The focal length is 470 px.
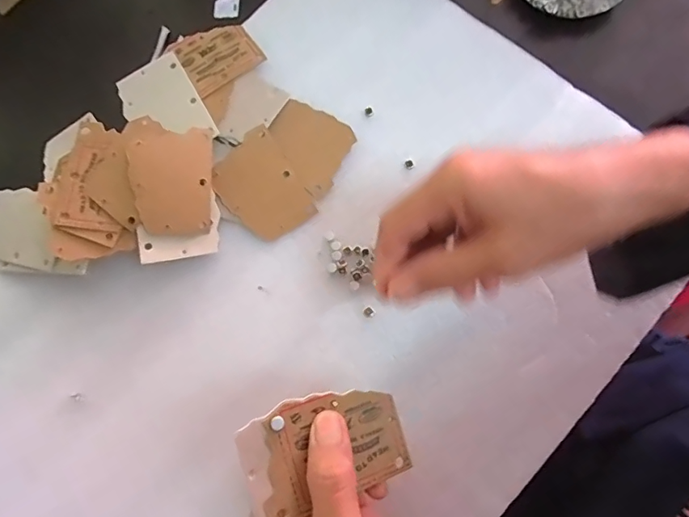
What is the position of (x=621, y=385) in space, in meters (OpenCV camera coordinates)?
(0.205, 0.094, 0.350)

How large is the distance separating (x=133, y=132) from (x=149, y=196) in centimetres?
4.9

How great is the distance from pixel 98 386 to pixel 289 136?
0.722 ft

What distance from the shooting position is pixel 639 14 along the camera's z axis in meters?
0.37

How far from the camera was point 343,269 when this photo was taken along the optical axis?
323mm

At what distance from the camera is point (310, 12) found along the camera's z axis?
1.228 feet

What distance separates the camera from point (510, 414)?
0.30m

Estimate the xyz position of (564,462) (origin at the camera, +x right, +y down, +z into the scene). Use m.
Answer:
(0.139, 0.129, 0.298)

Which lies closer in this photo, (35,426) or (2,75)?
(35,426)

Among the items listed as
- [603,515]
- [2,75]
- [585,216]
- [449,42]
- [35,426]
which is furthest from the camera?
[2,75]

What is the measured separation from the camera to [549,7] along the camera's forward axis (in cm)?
36.1

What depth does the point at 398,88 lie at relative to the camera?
0.35 m

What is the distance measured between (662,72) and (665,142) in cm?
20.3

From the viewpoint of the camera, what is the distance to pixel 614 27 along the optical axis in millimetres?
372

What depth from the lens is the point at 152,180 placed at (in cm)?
33.0

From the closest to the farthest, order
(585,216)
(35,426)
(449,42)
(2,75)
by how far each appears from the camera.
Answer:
(585,216) < (35,426) < (449,42) < (2,75)

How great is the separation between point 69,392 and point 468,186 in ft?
0.95

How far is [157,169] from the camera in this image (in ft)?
1.09

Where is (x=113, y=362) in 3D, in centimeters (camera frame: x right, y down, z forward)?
(-15.9, 7.1, 32.5)

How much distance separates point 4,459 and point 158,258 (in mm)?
160

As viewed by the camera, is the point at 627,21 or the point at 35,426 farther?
the point at 627,21

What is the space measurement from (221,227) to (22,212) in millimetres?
154

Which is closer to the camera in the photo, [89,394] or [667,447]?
[667,447]
